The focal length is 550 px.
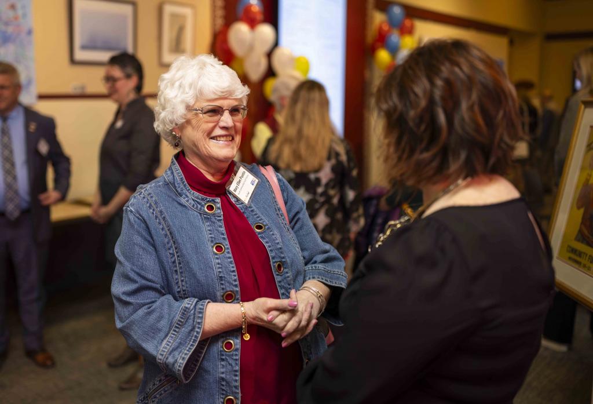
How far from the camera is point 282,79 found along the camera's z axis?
397cm

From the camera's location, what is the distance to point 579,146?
2268 millimetres

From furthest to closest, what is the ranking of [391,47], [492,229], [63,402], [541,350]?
[391,47], [541,350], [63,402], [492,229]

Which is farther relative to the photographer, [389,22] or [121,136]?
[389,22]

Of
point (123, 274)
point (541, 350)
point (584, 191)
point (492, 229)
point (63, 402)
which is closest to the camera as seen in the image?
point (492, 229)

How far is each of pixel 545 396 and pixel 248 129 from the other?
3548 mm

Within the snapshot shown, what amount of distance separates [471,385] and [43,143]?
2.97 meters

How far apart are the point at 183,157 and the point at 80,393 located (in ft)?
6.33

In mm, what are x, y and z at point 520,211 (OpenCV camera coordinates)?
(390, 16, 961)

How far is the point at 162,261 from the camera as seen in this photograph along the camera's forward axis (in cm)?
134

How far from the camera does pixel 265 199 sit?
5.03 feet

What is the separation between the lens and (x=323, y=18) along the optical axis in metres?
6.45

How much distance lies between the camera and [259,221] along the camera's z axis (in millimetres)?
1471

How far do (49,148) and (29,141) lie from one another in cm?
19

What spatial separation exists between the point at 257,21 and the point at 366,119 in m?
3.04

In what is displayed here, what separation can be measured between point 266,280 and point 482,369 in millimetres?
633

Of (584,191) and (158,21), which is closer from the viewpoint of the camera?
(584,191)

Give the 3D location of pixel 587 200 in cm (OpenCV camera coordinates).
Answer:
(112, 0, 212)

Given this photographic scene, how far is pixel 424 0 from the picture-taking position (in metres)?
8.41

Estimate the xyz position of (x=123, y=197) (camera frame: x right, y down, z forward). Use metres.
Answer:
(-0.97, -0.02, 3.12)

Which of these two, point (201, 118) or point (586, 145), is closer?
point (201, 118)

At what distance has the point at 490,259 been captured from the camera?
89cm

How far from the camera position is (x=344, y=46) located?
6965 millimetres
